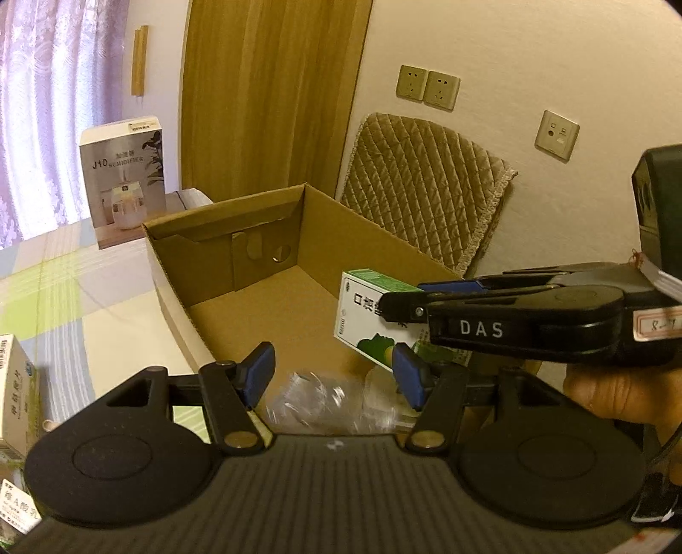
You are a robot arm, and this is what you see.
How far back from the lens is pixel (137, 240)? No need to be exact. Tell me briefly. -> Approximately 45 cm.
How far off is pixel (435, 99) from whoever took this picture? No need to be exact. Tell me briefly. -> 67 cm or so.
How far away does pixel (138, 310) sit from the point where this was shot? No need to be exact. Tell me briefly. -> About 34 cm from the camera.
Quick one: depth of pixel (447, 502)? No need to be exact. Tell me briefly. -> Around 4 cm.
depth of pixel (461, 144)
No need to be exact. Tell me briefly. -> Its depth is about 62 cm.
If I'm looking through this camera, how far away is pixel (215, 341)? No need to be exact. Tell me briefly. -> Maybe 33 cm.
